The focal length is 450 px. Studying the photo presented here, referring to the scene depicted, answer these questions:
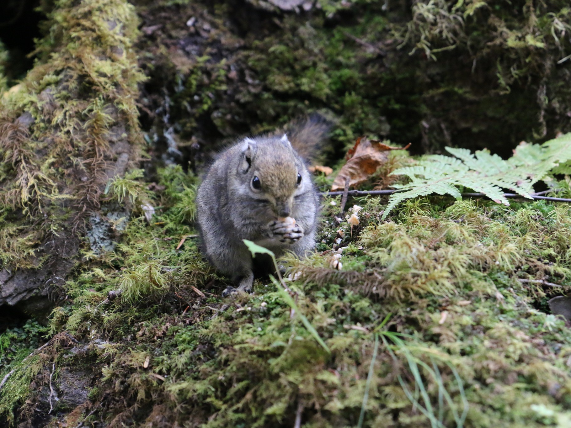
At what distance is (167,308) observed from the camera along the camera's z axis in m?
3.79

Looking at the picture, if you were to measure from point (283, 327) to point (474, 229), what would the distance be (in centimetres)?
175

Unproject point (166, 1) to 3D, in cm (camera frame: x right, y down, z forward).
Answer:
(-162, -290, 614)

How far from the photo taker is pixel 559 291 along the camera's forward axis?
118 inches

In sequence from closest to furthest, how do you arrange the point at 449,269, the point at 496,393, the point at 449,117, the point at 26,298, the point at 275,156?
the point at 496,393, the point at 449,269, the point at 275,156, the point at 26,298, the point at 449,117

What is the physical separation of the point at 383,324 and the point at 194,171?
12.4 ft

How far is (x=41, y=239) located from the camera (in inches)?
174

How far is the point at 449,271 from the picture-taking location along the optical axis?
2.98 m

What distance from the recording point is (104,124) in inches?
191

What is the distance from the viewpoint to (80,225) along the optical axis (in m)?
4.50

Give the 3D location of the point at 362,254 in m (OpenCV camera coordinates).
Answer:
(0.61, 0.32, 3.53)

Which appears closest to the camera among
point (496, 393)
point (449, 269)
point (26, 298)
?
point (496, 393)

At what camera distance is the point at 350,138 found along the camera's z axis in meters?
5.84

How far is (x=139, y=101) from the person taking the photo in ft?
18.4

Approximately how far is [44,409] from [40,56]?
14.7 ft

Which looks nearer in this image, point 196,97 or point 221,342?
point 221,342

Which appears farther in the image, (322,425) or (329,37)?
(329,37)

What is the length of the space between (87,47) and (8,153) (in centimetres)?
147

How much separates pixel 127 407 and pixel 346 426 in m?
1.70

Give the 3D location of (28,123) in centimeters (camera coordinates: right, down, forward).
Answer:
(-272, -97, 483)

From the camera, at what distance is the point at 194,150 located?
5873mm

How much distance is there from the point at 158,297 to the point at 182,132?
2.75 m
